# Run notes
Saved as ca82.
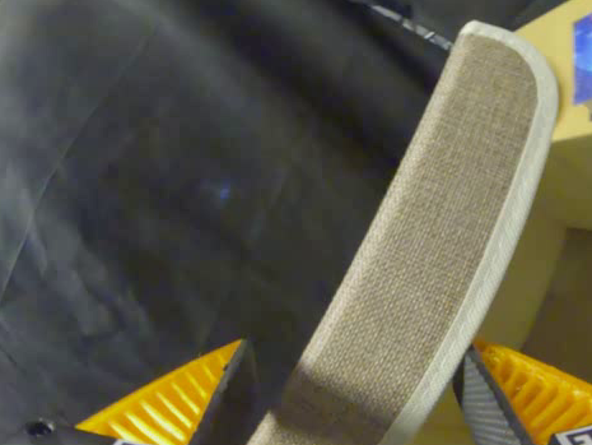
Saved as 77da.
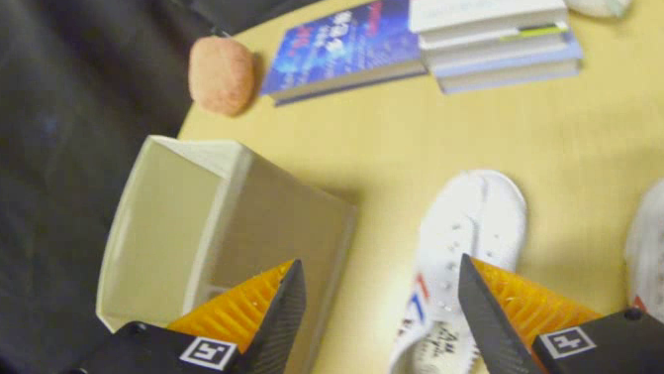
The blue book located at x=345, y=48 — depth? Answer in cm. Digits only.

41.7

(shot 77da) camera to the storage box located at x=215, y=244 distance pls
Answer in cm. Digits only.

21.3

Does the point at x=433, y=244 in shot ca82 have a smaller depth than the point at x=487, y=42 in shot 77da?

Yes.

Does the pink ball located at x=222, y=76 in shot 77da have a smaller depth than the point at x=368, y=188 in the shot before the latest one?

Yes.

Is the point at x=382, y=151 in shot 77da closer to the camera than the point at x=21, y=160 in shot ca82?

Yes.

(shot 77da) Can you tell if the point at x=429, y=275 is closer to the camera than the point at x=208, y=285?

No.

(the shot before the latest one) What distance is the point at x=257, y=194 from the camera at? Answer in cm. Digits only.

73.9

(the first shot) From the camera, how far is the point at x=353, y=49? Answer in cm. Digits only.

78.6

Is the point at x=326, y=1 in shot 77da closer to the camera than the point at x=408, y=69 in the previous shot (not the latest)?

Yes.

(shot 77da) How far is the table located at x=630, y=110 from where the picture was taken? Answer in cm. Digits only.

21.1

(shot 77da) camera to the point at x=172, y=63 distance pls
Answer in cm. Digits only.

77.2

